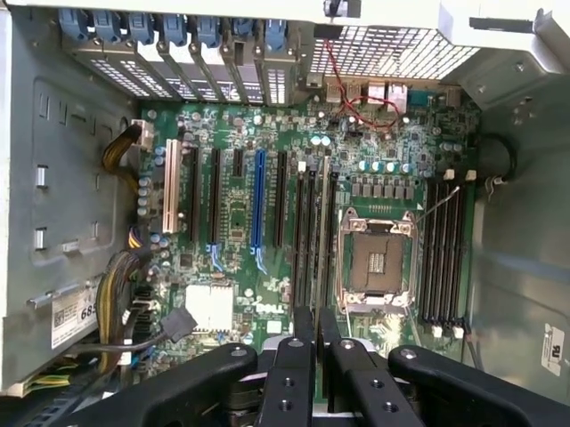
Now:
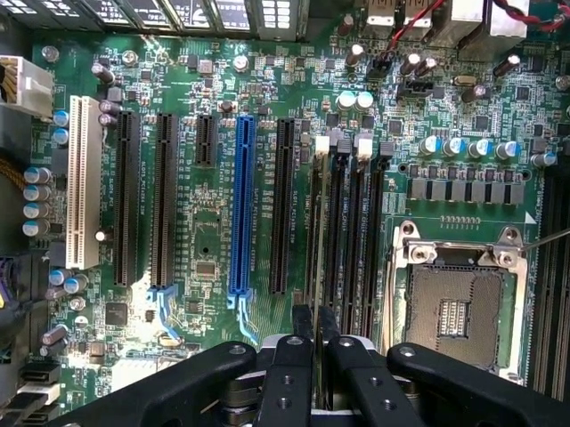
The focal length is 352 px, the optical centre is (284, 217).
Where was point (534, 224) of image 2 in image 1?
[422, 210]
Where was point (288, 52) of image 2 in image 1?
[283, 113]
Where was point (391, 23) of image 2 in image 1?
[339, 101]
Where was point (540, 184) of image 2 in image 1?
[425, 187]
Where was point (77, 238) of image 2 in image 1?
[168, 216]
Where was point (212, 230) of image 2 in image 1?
[241, 213]
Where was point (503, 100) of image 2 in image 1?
[404, 140]
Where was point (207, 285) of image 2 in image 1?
[238, 243]
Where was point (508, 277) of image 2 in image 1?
[407, 239]
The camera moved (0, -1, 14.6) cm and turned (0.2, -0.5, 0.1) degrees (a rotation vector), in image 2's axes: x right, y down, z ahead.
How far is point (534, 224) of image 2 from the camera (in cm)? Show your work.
In image 1: (422, 210)
Lens distortion: small
With the camera's turn undone = (422, 210) rotated by (-0.2, 0.5, -0.1) degrees = (426, 211)
Disparity in x = 426 - 534 = -108 px
Pixels from centre = 426 - 284 = 142 px
Depth = (focal length * move right - pixels from centre * move ahead) / disparity = (352 * 0 - 142 * 14.6) / (-108) = (0 - 2073.2) / (-108) = -2073.2 / (-108) = 19.2 cm
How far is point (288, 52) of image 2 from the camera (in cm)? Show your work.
In image 1: (283, 113)
Lens distortion: small
With the camera's turn undone = (283, 113) rotated by (-0.2, 0.5, -0.1) degrees = (286, 114)
Disparity in y = 114 - 52 = 62 px
Pixels from centre = 114 - 217 = -103 px
Depth = (focal length * move down - pixels from centre * move ahead) / disparity = (352 * (-1) - (-103) * 14.6) / 62 = (-352 - (-1503.8)) / 62 = 1151.8 / 62 = 18.6 cm
